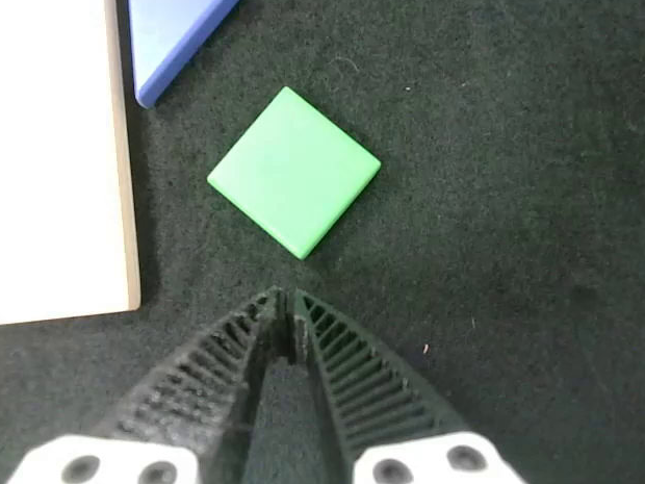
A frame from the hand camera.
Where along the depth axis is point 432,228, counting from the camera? 5.5 inches
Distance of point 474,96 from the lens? 5.6 inches
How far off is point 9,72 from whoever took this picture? 5.9 inches
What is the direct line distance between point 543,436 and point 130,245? 5.2 inches
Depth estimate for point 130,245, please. 5.7 inches
